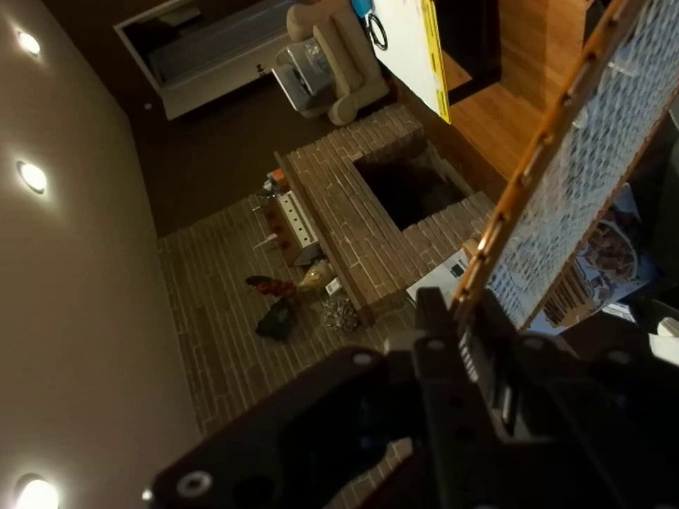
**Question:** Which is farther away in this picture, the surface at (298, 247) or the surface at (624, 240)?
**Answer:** the surface at (298, 247)

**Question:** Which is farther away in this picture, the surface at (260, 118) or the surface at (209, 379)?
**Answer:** the surface at (260, 118)

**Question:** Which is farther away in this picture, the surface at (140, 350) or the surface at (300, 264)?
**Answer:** the surface at (300, 264)

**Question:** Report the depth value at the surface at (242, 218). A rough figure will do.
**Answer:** 4.3 m

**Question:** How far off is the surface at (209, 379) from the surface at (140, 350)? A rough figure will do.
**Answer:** 0.6 m

